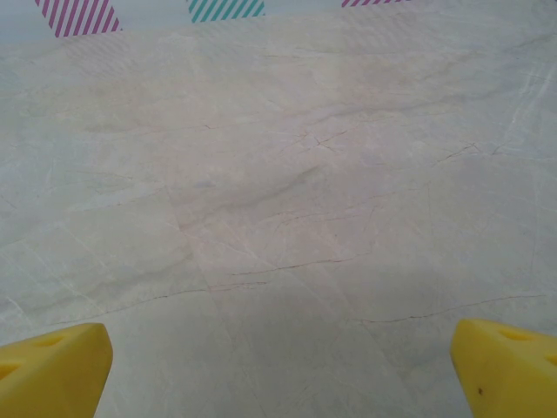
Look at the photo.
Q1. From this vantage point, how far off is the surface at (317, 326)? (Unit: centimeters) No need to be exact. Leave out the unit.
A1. 16

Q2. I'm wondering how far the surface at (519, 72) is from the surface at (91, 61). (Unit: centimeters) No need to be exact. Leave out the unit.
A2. 40

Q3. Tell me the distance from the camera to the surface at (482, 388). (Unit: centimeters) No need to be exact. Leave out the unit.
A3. 8

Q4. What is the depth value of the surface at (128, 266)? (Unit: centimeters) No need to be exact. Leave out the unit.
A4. 19

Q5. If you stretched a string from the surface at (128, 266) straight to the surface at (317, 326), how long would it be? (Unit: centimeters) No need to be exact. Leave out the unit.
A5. 11

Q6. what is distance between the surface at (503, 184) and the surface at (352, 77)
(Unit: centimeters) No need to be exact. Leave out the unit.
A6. 15

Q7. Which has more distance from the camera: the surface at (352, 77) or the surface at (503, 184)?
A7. surface at (352, 77)

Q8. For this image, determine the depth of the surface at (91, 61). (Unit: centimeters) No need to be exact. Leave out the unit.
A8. 36

